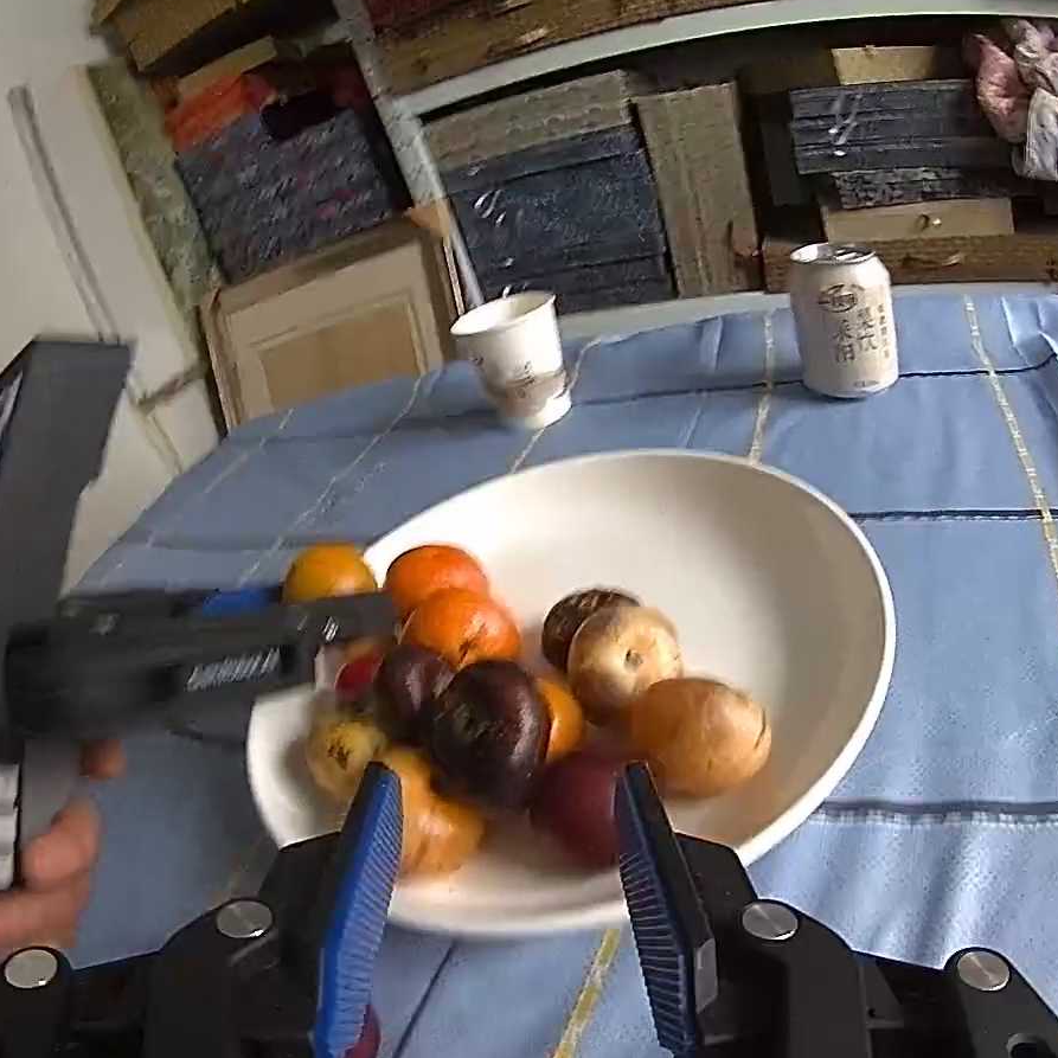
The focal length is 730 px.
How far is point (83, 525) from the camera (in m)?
1.32
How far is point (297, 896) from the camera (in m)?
0.09
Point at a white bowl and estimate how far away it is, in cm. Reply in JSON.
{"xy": [773, 585], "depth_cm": 28.9}
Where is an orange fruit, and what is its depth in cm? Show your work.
Position in the image: (462, 622)
Edge pixels: (419, 605), (517, 656)
Size in the image = sqrt((517 - 419)^2 + (656 - 605)^2) = 110 px
Real size ≈ 4.2 cm
Distance = focal length * real size / size in the image = 730 * 4.2 / 110 = 27.9 cm
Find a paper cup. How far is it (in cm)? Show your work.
Position in the image: (508, 334)
Edge pixels: (476, 368), (562, 355)
Size in the image = sqrt((562 - 476)^2 + (368 - 355)^2) = 87 px
Real size ≈ 6.0 cm
Distance = focal length * real size / size in the image = 730 * 6.0 / 87 = 50.3 cm
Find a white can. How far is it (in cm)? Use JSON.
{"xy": [838, 286], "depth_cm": 36.3}
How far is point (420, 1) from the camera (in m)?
0.91
